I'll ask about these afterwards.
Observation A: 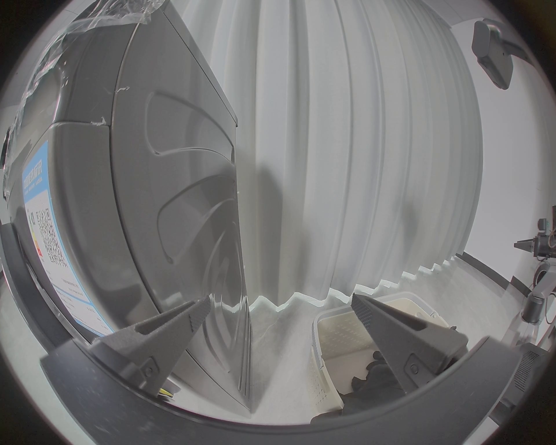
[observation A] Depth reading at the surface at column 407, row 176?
60.4 cm

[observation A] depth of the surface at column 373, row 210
61.6 cm

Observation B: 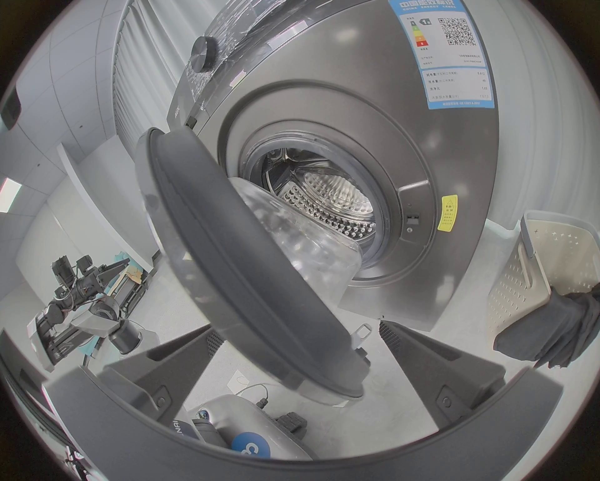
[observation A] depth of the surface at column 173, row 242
10.6 cm

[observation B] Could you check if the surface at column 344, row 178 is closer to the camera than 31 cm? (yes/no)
no

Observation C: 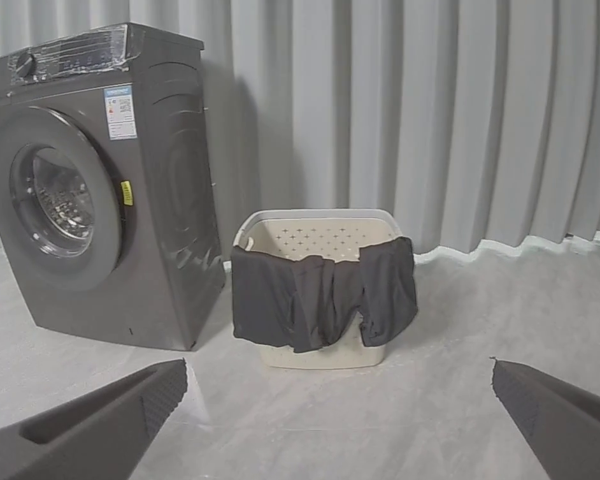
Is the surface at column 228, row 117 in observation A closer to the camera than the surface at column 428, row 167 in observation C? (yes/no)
yes

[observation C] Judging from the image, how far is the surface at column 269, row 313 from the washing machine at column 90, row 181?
49.2 cm

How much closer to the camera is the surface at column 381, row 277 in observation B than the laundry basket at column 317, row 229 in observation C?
60.0 cm

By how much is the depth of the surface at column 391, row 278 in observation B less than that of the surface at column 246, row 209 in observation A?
28.0 cm

